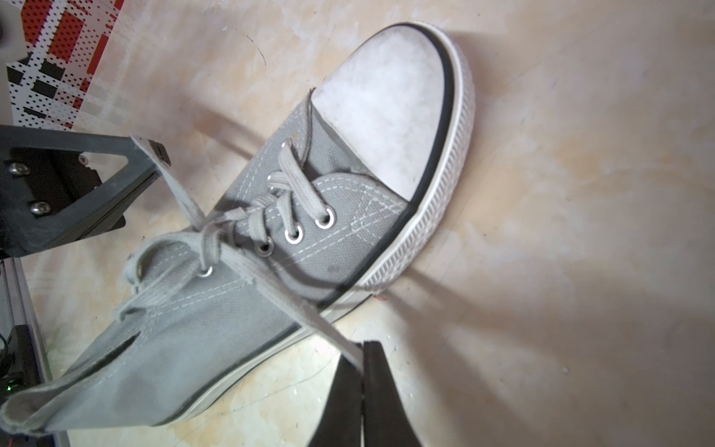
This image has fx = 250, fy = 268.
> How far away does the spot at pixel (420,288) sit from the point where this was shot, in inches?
about 4.6 in
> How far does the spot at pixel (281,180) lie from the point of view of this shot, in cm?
about 11.1 cm
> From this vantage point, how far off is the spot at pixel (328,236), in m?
about 0.101 m
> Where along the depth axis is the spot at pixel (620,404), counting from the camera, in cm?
about 8.3 cm
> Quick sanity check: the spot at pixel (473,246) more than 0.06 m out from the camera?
yes
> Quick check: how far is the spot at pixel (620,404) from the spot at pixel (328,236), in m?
about 0.113 m
